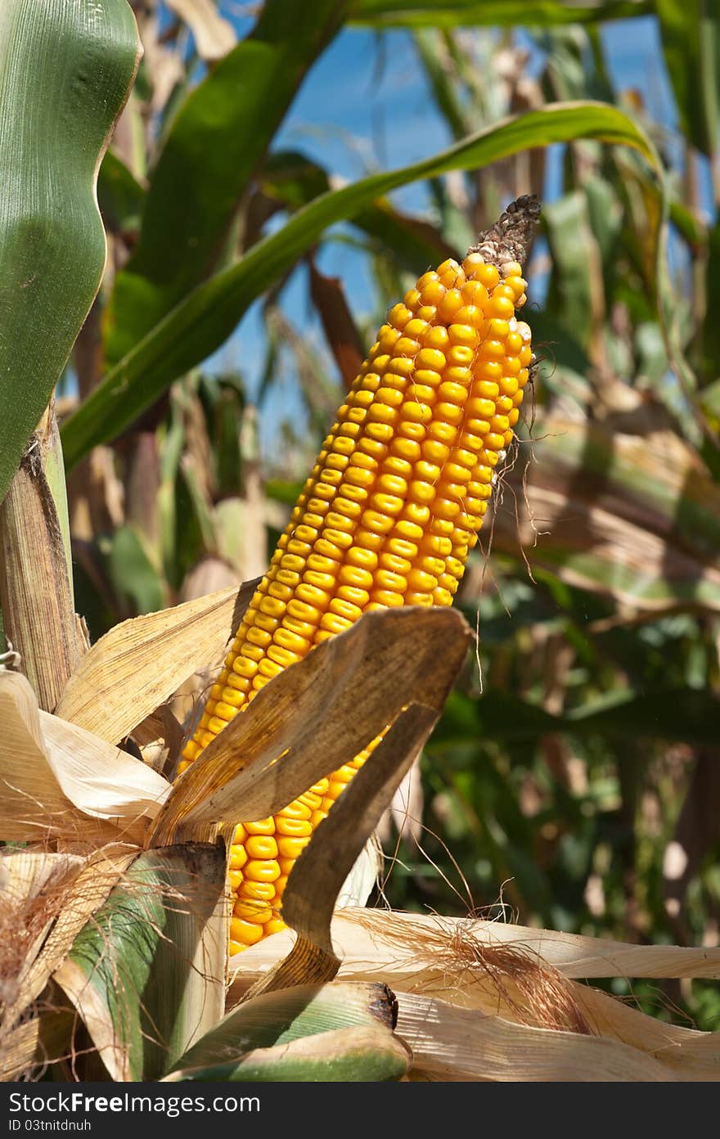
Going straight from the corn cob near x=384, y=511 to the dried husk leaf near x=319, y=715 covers 7 cm.
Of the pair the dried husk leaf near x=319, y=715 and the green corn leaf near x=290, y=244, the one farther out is the green corn leaf.
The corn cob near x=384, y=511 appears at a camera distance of 36 cm.
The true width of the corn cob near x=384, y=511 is 4 cm.
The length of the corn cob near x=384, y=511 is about 20 cm.
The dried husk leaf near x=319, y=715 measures 4 cm across.
